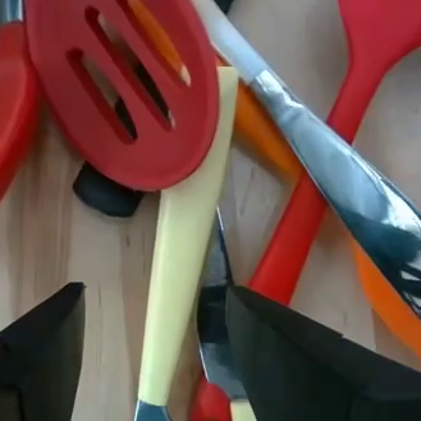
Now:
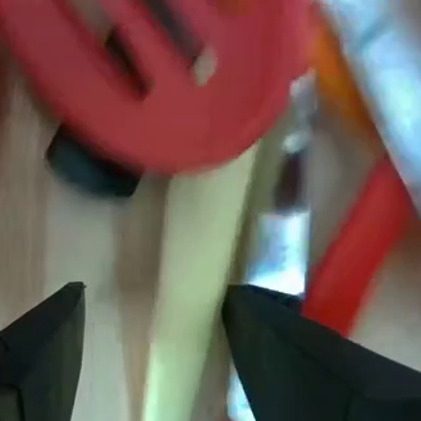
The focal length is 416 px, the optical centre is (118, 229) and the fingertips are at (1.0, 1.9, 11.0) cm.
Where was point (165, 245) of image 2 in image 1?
[155, 248]
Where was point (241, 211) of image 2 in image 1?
[211, 220]
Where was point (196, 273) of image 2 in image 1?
[177, 269]
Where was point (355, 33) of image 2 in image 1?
[277, 106]
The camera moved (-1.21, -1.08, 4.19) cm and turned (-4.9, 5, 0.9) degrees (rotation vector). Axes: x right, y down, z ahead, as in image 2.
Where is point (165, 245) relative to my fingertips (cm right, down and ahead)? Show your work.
Same point in image 1: (155, 248)
Lens distortion: small
With the camera's turn undone = (155, 248) rotated by (4.9, -5, -0.9) degrees = (119, 212)
Shift in x = 119 - 165 = -46 px
Pixels from centre = 119 - 118 = 1 px
Depth = (focal length * move right - pixels from centre * move ahead) / shift = (416 * (-1.21) - 1 * 4.19) / (-46) = (-503.36 - 4.19) / (-46) = -507.55 / (-46) = 11.0 cm
Right of the camera = (x - centre x) * depth / focal length = (165 - 118) * 11.0 / 416 = 1.2 cm
Down from the camera = (y - centre y) * depth / focal length = (245 - 229) * 11.0 / 416 = 0.4 cm
From the fingertips = (right, down, depth) - fingertips = (1.2, 0.4, 11.0) - (1.0, 1.9, 11.0) = (0.2, -1.5, 0.0) cm
If I closed now, would that point be between the fingertips? maybe
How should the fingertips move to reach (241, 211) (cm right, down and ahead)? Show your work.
Same point in image 1: (211, 220)
Lens distortion: small
With the camera's turn undone = (211, 220) rotated by (4.9, -5, -0.9) degrees = (173, 183)
Shift in x = 173 - 241 = -68 px
Pixels from centre = 173 - 118 = 55 px
Depth = (focal length * move right - pixels from centre * move ahead) / shift = (416 * (-1.21) - 55 * 4.19) / (-68) = (-503.36 - 230.45) / (-68) = -733.81 / (-68) = 10.8 cm
Right of the camera = (x - centre x) * depth / focal length = (241 - 118) * 10.8 / 416 = 3.2 cm
Down from the camera = (y - centre y) * depth / focal length = (211 - 229) * 10.8 / 416 = -0.5 cm
From the fingertips = (right, down, depth) - fingertips = (3.2, -0.5, 10.8) - (1.0, 1.9, 11.0) = (2.2, -2.4, -0.2) cm
If I closed now, would that point be between the fingertips? no
